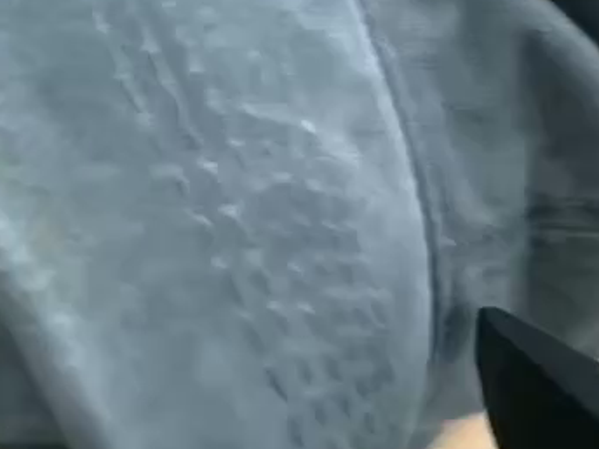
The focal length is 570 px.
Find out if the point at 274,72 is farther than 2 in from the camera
Yes.

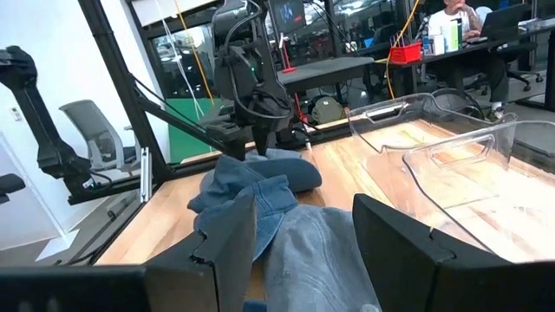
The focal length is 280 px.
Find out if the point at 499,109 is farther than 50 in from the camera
Yes.

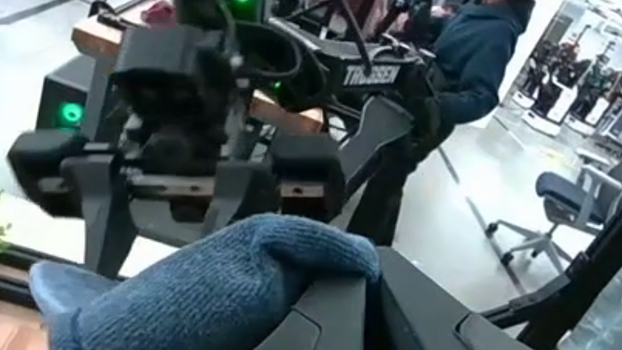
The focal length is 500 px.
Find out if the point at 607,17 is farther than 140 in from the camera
Yes.

